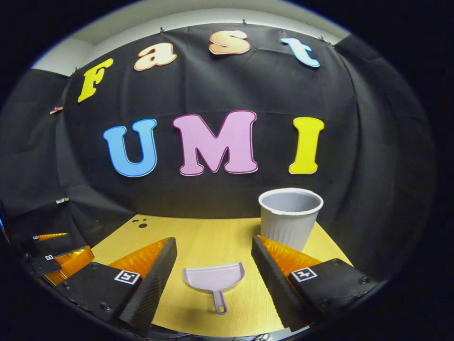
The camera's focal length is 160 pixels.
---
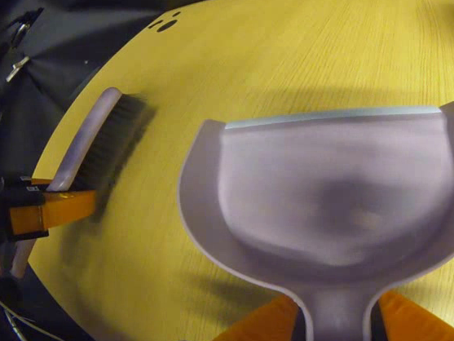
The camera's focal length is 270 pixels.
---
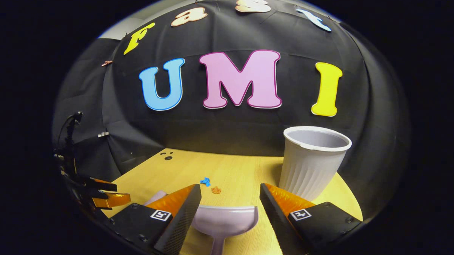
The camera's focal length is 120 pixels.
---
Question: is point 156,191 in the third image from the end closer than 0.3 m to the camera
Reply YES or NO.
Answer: NO

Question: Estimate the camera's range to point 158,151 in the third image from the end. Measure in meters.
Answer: around 0.607 m

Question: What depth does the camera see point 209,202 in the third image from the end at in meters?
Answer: around 0.692 m

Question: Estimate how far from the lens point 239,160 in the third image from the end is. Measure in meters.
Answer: around 0.615 m

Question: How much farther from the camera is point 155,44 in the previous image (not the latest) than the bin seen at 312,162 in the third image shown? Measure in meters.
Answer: 0.268 m

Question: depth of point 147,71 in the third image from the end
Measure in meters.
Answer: around 0.481 m

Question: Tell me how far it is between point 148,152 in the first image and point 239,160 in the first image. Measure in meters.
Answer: around 0.397 m

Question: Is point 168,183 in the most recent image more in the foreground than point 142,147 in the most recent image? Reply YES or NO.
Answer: YES

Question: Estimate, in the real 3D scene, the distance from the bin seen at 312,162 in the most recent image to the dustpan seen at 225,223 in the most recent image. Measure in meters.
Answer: around 0.306 m

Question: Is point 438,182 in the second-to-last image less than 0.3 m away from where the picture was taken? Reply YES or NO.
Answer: YES

